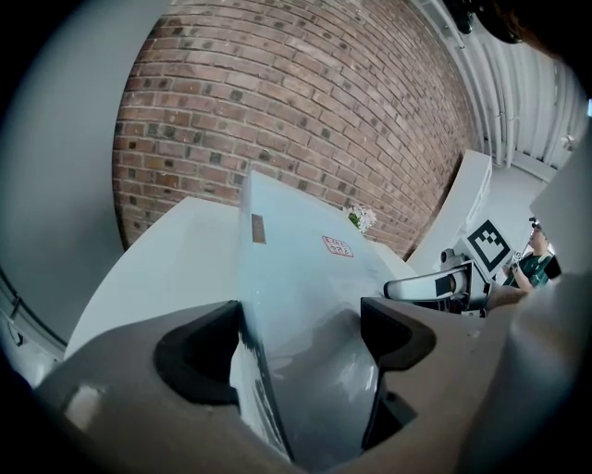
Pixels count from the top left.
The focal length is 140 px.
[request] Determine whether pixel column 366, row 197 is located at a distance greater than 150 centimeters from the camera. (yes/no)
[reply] no
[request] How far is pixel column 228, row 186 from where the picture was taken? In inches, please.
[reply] 19.4 inches
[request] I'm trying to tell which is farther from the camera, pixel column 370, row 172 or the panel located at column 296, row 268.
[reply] pixel column 370, row 172
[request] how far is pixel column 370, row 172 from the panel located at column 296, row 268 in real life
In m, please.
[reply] 0.737 meters
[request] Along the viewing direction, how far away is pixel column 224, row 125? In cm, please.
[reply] 37.3 centimeters
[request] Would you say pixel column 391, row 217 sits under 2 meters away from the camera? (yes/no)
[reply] yes
